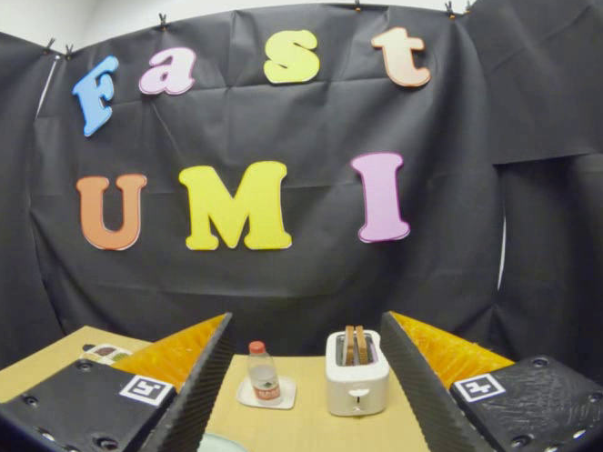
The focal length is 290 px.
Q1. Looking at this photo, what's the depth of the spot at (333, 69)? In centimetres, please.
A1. It's 85.8 centimetres away.

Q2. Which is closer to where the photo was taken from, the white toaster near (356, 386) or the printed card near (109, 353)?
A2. Looks like the white toaster.

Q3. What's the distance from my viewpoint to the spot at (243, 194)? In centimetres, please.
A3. Depth: 88.7 centimetres.

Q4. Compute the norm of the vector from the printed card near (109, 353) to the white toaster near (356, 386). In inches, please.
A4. I get 29.1 inches.

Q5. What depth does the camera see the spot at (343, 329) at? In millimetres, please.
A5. Its depth is about 897 millimetres.

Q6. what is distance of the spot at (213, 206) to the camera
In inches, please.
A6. It's about 35.1 inches away.

